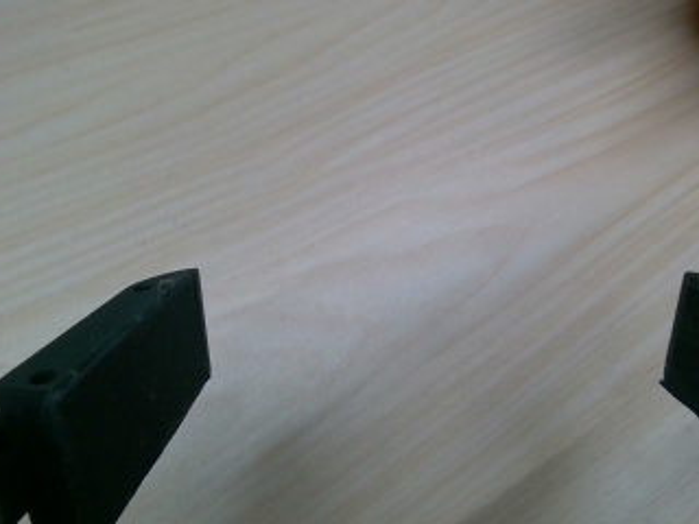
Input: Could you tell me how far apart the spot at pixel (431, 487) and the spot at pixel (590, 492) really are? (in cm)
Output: 3.8 centimeters
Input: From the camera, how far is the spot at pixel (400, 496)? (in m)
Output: 0.110 meters
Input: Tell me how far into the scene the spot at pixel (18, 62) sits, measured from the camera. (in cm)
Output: 21.2 centimeters
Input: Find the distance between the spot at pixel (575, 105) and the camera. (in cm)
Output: 17.5 centimeters
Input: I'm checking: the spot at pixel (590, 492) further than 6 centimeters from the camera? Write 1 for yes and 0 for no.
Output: 1
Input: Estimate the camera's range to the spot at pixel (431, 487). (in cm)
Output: 11.1 centimeters
